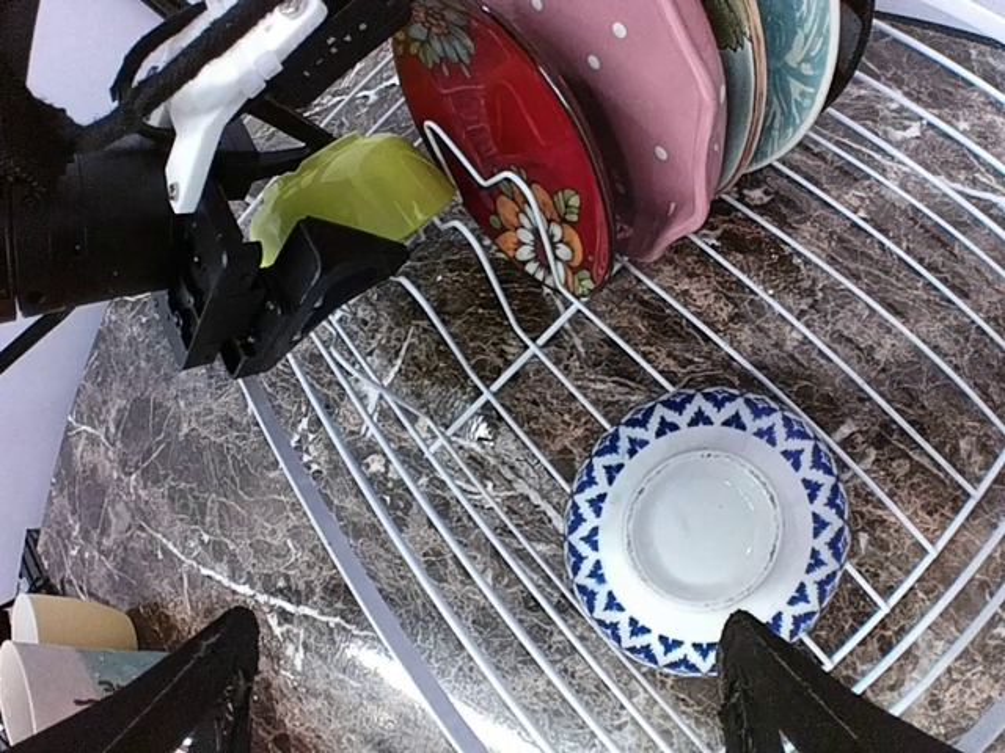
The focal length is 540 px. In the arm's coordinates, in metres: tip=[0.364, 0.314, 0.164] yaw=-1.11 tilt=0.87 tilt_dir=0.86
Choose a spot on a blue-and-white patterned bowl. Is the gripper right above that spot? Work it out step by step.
Blue-and-white patterned bowl: pixel (707, 513)
Going straight down, the gripper lands at: (597, 608)
Offset right in the image ≈ 0.038 m
Offset up in the image ≈ 0.028 m
Image right, in the arm's axes = (cos(yaw), sin(yaw)) = (cos(-1.11), sin(-1.11)) = (0.445, -0.896)
Image up, in the arm's axes = (-sin(yaw), cos(yaw)) = (0.896, 0.445)
Move = offset right × image right + offset up × image up = 0.038 × (0.445, -0.896) + 0.028 × (0.896, 0.445) = (0.042, -0.022) m
New position = tip + move = (0.364, 0.314) + (0.042, -0.022) = (0.406, 0.292) m
Length of the move = √(0.042² + (-0.022)²) = 0.047 m
Lined up (within 0.02 m)? 0.047 ≥ 0.02, so no
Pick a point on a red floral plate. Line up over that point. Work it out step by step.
Red floral plate: pixel (473, 82)
Going straight down, the gripper lands at: (597, 608)
Offset right in the image ≈ -0.028 m
Offset up in the image ≈ 0.211 m
Image right, in the arm's axes = (cos(yaw), sin(yaw)) = (cos(-1.11), sin(-1.11)) = (0.445, -0.896)
Image up, in the arm's axes = (-sin(yaw), cos(yaw)) = (0.896, 0.445)
Move = offset right × image right + offset up × image up = -0.028 × (0.445, -0.896) + 0.211 × (0.896, 0.445) = (0.177, 0.119) m
New position = tip + move = (0.364, 0.314) + (0.177, 0.119) = (0.541, 0.433) m
Length of the move = √(0.177² + 0.119²) = 0.213 m
Lined up to begin with (within 0.02 m)? 0.213 ≥ 0.02, so no
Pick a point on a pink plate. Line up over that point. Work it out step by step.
Pink plate: pixel (639, 61)
Going straight down, the gripper lands at: (597, 608)
Offset right in the image ≈ 0.044 m
Offset up in the image ≈ 0.172 m
Image right, in the arm's axes = (cos(yaw), sin(yaw)) = (cos(-1.11), sin(-1.11)) = (0.445, -0.896)
Image up, in the arm's axes = (-sin(yaw), cos(yaw)) = (0.896, 0.445)
Move = offset right × image right + offset up × image up = 0.044 × (0.445, -0.896) + 0.172 × (0.896, 0.445) = (0.174, 0.037) m
New position = tip + move = (0.364, 0.314) + (0.174, 0.037) = (0.538, 0.351) m
Length of the move = √(0.174² + 0.037²) = 0.178 m
Lined up to begin with (within 0.02 m)? 0.178 ≥ 0.02, so no
